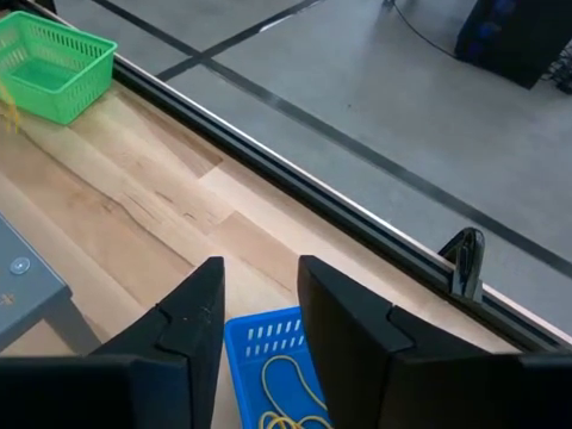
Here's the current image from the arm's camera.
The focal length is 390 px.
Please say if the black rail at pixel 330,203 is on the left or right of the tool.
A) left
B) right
B
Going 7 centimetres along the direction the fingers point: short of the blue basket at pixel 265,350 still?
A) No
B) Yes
B
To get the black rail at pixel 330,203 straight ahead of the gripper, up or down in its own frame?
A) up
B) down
B
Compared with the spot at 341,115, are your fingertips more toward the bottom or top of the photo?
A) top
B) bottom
B
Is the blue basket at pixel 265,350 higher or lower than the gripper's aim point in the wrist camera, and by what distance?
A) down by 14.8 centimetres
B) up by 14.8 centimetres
A
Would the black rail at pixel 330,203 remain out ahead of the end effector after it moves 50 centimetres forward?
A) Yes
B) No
B
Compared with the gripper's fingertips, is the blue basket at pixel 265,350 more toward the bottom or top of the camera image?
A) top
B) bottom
B
